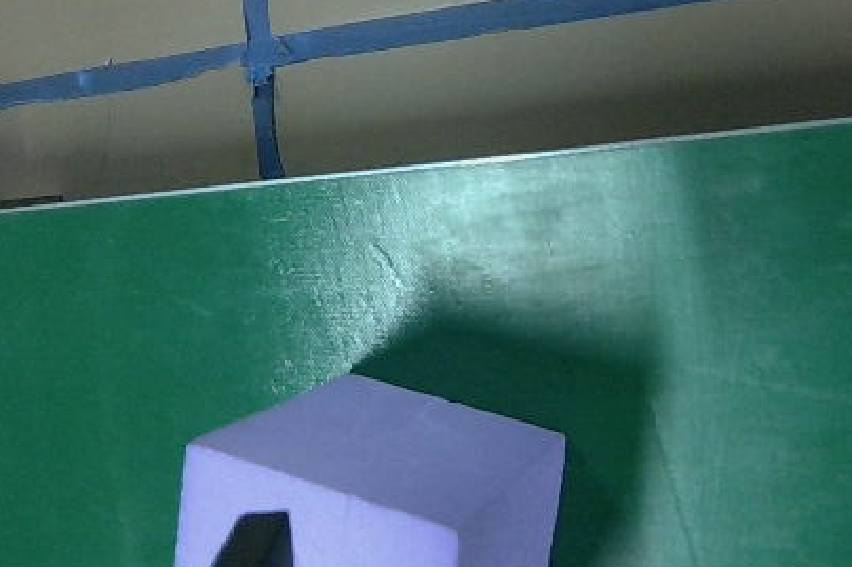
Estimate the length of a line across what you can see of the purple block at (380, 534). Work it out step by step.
Physical span ≈ 7.9 cm
Edge pixels: (180, 512), (549, 553)
Span in the image = √((549 − 180)² + (553 − 512)²) = 371 px
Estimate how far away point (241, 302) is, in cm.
25.3
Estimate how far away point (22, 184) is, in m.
0.371
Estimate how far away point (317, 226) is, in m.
0.242
